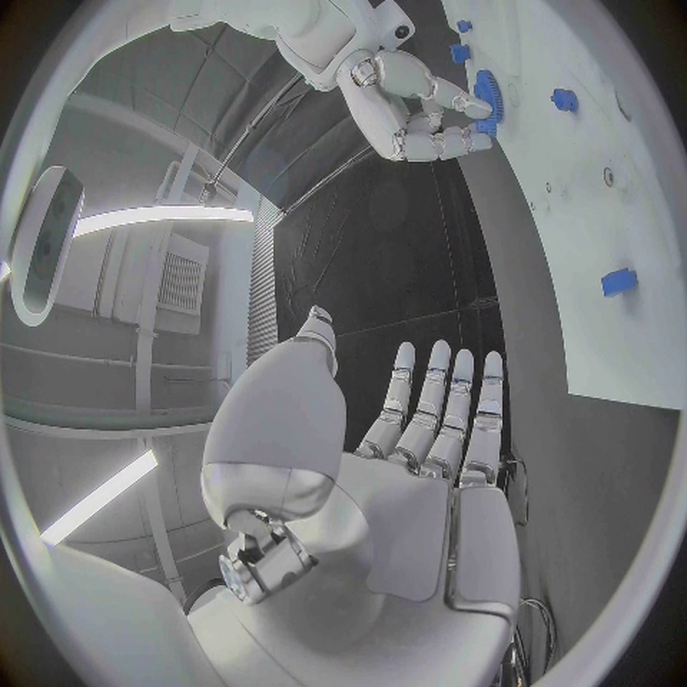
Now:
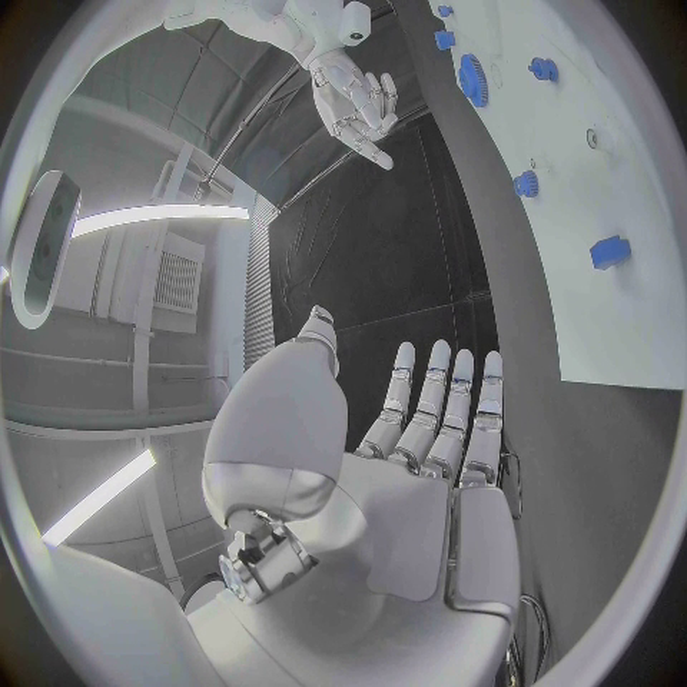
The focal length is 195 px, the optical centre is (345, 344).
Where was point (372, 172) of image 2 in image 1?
[378, 179]
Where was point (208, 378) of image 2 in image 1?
[211, 380]
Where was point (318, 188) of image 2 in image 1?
[323, 192]
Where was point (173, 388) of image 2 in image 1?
[176, 389]
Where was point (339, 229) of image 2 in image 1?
[345, 234]
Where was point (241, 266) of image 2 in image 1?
[245, 269]
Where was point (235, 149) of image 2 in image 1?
[241, 152]
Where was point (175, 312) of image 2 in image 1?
[178, 313]
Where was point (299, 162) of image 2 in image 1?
[305, 166]
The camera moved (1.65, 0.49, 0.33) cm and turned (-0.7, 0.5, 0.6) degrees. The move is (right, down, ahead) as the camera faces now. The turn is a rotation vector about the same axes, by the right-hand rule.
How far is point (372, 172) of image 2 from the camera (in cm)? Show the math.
In image 1: (378, 179)
Lens distortion: too large to triangulate
Estimated depth ~ 85.5 cm
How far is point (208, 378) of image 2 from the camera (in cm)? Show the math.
In image 1: (211, 380)
Lens distortion: too large to triangulate
Estimated depth ~ 207.5 cm
